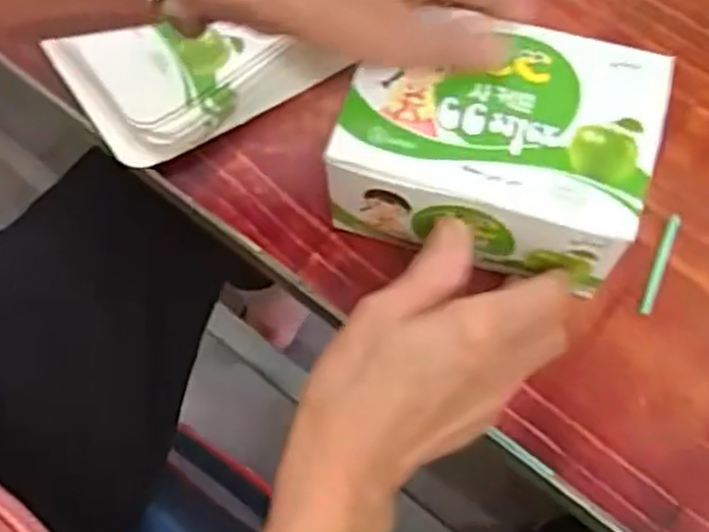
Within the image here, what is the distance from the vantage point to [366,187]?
371 millimetres

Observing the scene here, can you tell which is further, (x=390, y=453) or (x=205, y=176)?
(x=205, y=176)

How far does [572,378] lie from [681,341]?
2.40 inches

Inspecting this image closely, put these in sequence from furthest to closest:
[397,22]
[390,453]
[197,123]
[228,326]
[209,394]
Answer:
[209,394], [228,326], [197,123], [397,22], [390,453]

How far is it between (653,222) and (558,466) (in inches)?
5.70

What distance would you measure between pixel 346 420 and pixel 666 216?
228 mm

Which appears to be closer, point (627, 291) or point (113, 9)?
point (113, 9)

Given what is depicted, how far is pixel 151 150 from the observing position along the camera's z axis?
434 millimetres

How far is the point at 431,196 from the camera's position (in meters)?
0.36

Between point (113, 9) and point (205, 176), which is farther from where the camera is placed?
point (205, 176)

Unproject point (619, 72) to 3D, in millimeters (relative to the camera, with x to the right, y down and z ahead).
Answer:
(124, -91, 369)

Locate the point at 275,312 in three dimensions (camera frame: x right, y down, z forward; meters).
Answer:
(-0.089, 0.053, 0.883)

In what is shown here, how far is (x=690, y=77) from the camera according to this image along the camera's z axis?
0.46 m

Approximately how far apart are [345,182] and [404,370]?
0.361 feet

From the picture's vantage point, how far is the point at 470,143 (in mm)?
358

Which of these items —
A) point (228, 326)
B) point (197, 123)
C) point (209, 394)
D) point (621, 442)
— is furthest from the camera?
point (209, 394)

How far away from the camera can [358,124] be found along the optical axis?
1.185 ft

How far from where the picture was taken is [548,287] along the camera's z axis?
1.143ft

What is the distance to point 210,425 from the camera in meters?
1.04

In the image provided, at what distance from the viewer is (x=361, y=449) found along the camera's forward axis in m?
0.30

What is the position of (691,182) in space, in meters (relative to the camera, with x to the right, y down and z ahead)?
(0.184, -0.046, 0.431)

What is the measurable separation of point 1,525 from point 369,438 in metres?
0.17

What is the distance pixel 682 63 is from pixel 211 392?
745 millimetres
